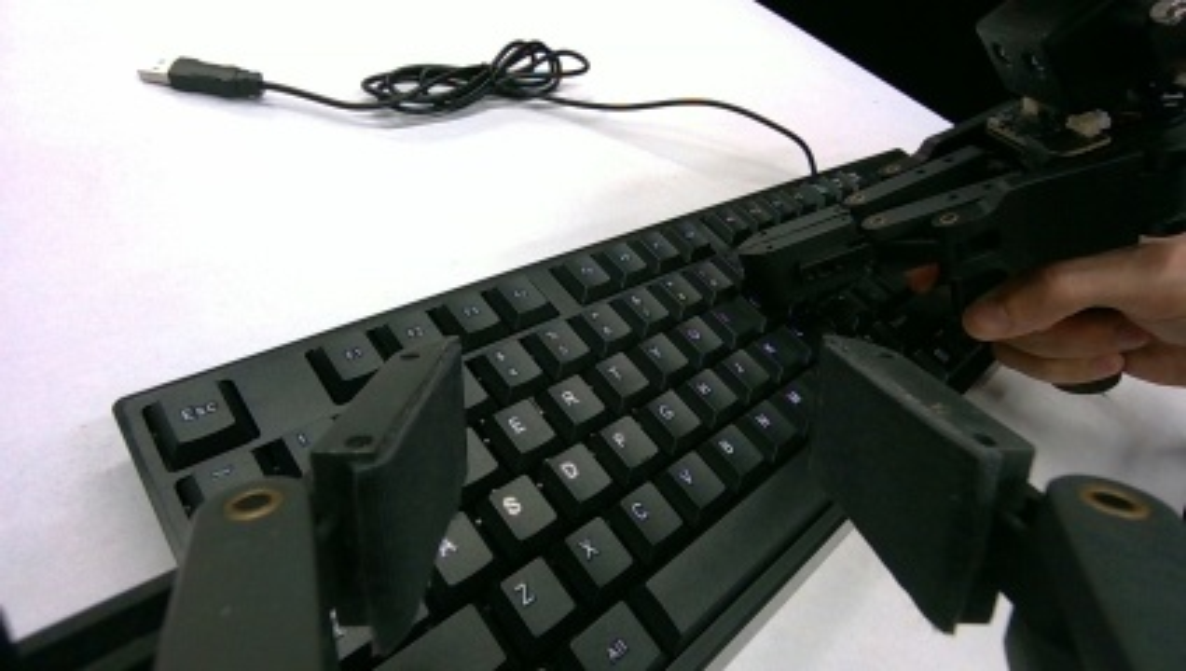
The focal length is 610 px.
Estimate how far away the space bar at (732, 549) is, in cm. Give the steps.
True span ≈ 1.6 cm
Edge pixels: (713, 529), (756, 573)
Apparent span = √((756 - 713)² + (573 - 529)²) = 62 px
Depth = focal length · true span / apparent span = 610 · 1.6 / 62 = 15.7 cm
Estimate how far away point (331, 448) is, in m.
0.068
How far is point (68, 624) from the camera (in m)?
0.114
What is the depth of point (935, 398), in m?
0.080
